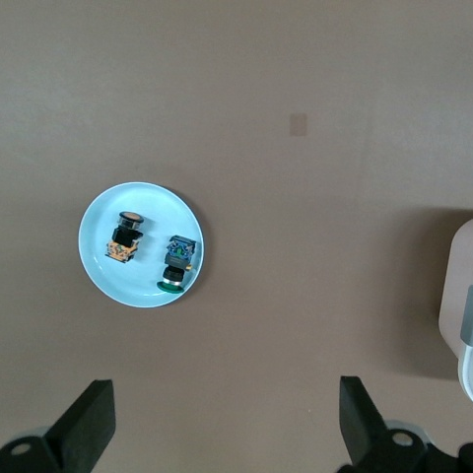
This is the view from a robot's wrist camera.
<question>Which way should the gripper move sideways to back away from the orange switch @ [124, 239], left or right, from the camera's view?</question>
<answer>right</answer>
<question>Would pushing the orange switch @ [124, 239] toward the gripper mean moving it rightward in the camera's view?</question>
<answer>yes</answer>
